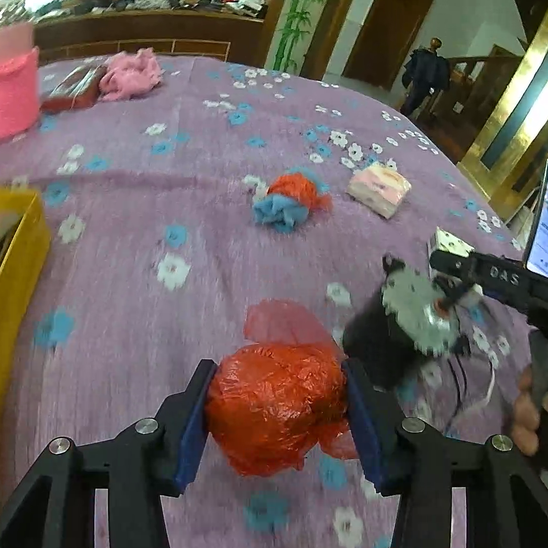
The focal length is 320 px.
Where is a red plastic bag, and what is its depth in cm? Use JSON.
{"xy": [276, 396], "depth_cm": 9.4}
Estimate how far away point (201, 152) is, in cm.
28.1
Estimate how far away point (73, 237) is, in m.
0.184
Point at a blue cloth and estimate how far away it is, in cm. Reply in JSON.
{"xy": [279, 211], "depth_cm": 22.9}
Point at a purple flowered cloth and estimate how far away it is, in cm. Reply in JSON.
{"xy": [158, 262], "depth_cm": 19.3}
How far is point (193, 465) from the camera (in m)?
0.075
